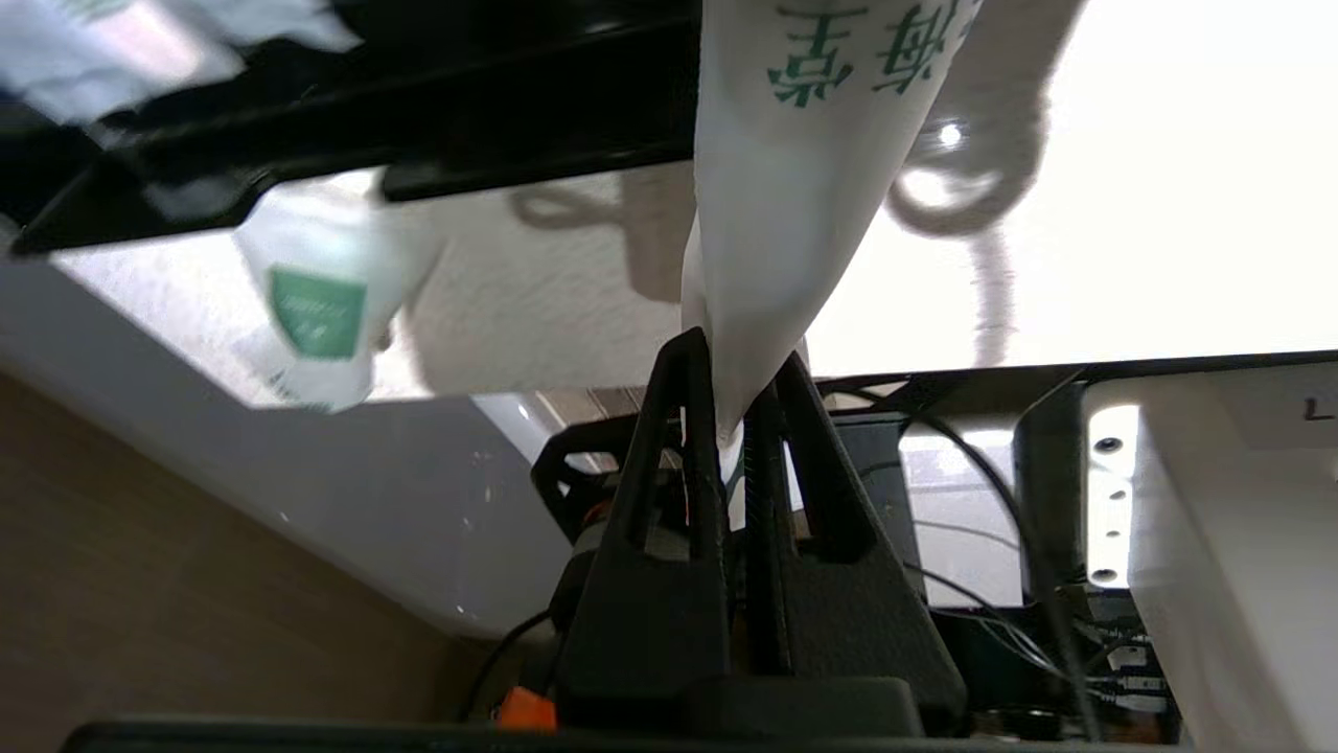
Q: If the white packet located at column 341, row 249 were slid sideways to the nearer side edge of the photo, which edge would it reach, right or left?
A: Left
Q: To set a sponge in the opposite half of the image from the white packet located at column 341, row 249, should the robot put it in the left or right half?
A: Right
